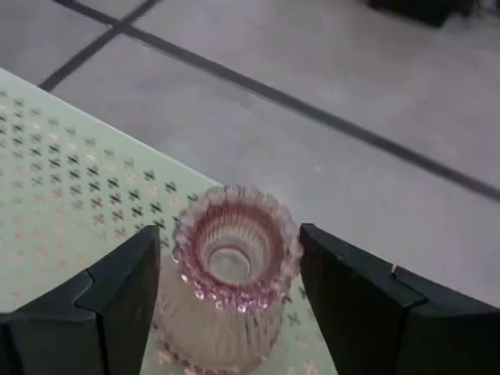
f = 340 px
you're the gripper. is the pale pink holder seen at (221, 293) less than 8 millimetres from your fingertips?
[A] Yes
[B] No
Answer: [B]
